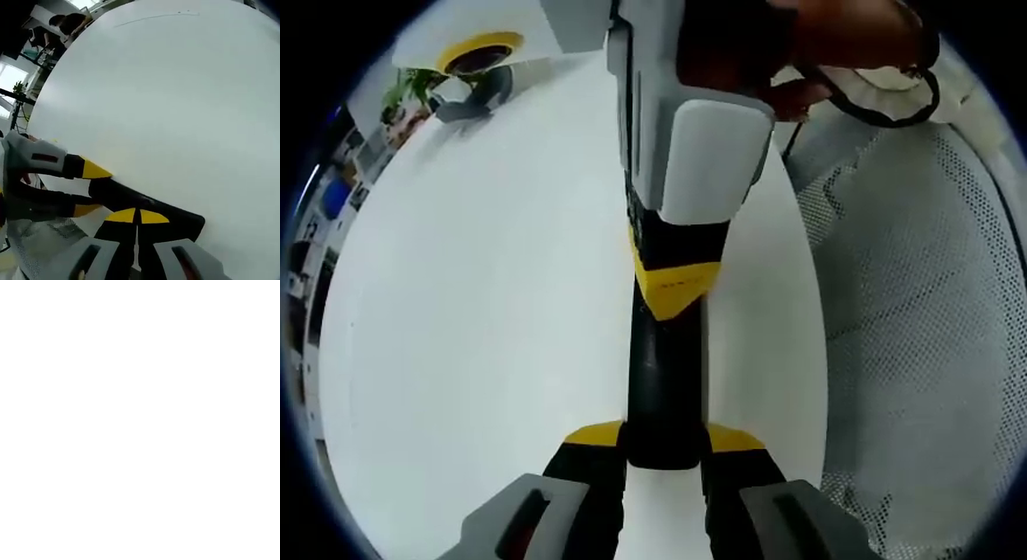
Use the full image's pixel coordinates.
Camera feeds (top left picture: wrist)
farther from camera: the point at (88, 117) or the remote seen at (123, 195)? point at (88, 117)
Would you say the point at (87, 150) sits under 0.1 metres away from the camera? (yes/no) No
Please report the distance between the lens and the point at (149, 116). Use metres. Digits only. 0.155
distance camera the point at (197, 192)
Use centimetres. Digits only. 11.1
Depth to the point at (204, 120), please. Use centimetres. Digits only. 12.5
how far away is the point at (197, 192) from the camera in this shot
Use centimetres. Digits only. 11.1
